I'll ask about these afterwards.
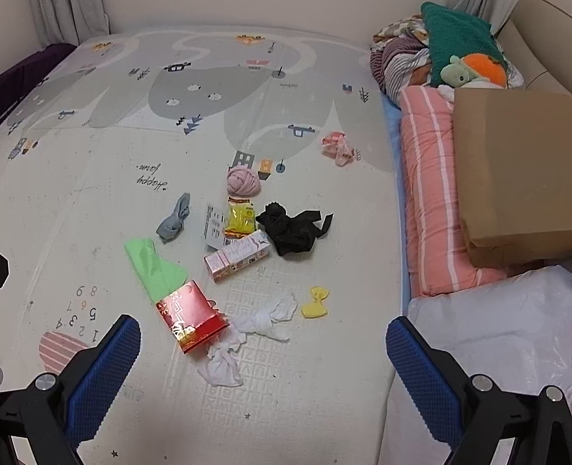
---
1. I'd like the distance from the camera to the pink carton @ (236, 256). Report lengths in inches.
21.3 in
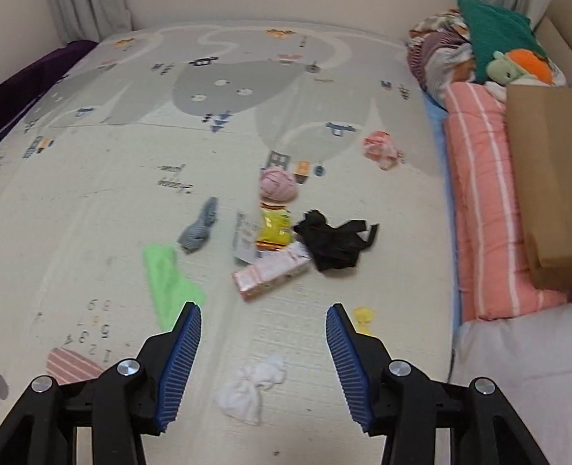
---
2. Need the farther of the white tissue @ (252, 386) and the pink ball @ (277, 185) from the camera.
The pink ball
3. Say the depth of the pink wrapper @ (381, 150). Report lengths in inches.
24.1 in
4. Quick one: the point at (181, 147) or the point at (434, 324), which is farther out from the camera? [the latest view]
The point at (181, 147)
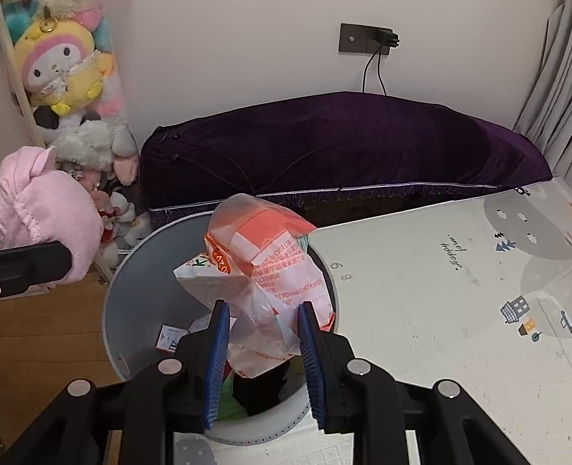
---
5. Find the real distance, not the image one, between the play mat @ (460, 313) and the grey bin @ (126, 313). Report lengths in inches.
24.3 in
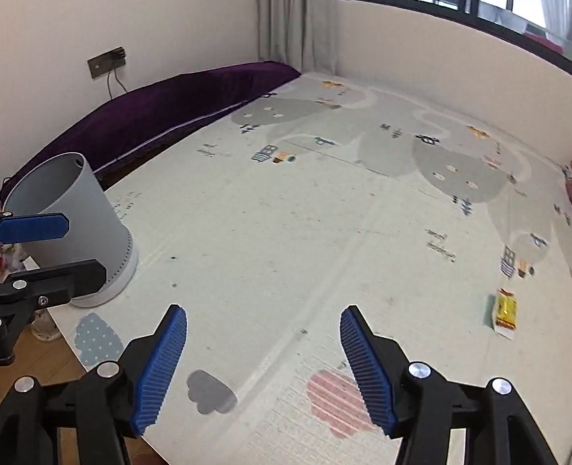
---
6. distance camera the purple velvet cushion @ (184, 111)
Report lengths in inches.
43.9 in
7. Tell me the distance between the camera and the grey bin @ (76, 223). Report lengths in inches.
18.4 in
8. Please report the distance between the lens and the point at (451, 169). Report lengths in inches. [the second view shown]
25.4 in
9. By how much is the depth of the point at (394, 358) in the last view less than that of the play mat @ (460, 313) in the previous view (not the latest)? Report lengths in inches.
18.4 in
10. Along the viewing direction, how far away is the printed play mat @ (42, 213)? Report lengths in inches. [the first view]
23.4 in
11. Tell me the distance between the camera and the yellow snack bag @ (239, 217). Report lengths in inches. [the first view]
23.9 in
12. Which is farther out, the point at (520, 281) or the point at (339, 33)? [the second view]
The point at (339, 33)
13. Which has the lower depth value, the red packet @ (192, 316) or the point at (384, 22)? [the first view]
The red packet @ (192, 316)
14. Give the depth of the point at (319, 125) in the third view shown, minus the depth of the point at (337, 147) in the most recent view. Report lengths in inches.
-11.7 in
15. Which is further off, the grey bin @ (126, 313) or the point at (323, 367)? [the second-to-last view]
The grey bin @ (126, 313)
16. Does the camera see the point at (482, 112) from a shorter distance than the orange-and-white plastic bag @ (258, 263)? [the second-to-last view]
No
